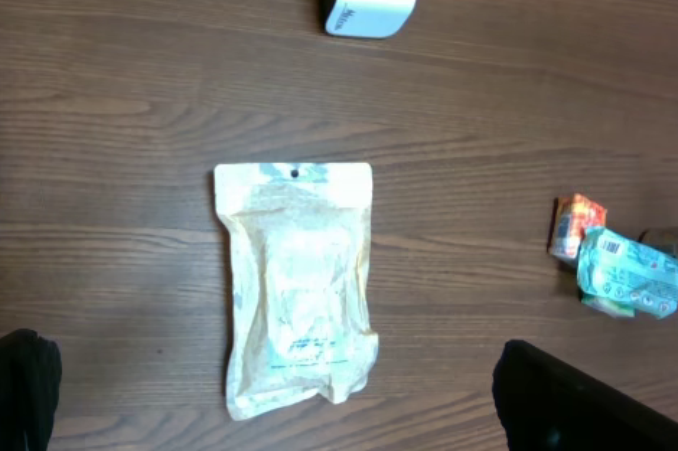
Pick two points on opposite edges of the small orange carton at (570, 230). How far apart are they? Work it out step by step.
Physical span ≈ 8.0 cm
Edges: (556, 257), (588, 199)
Apparent span = sqrt((588 - 556)^2 + (257 - 199)^2) = 66 px
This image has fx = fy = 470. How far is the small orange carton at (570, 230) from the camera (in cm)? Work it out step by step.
Depth = focal length * physical span / apparent span = 470 * 8.0 / 66 = 57.0 cm
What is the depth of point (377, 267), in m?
0.489
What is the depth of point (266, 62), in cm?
49.6
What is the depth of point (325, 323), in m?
0.429
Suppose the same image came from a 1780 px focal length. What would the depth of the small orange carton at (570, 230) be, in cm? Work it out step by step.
Depth = focal length * physical span / apparent span = 1780 * 8.0 / 66 = 215.8 cm
